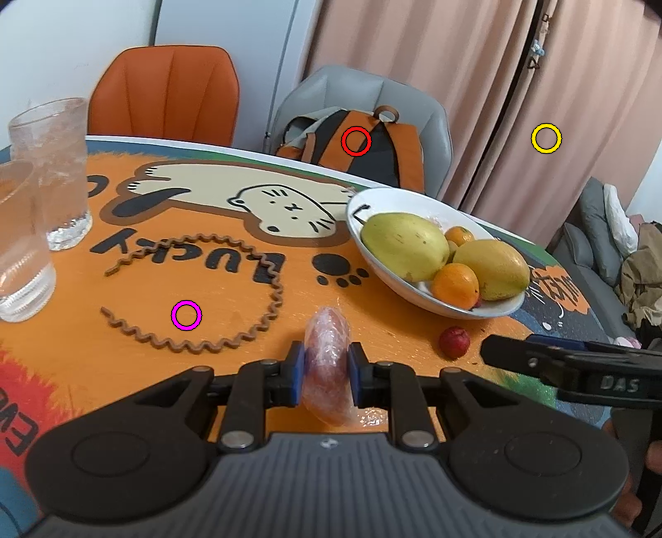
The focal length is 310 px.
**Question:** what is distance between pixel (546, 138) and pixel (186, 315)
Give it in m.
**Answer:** The distance is about 1.851 metres.

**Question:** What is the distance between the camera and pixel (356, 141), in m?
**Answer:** 0.666 metres from the camera.

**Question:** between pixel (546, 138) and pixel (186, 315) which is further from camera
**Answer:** Pixel (546, 138), it's more distant.

